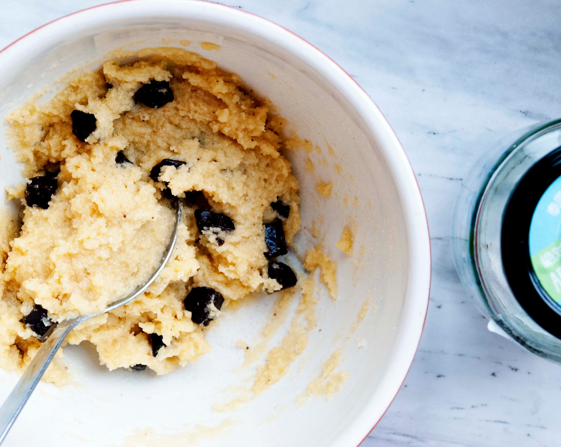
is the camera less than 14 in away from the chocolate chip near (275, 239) yes
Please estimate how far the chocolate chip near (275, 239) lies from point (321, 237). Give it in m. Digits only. 0.017
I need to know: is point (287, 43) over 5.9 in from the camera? yes
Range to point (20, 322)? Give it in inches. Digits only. 9.1
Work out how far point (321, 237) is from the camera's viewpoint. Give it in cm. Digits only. 25.6
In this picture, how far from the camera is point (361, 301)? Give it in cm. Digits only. 23.8
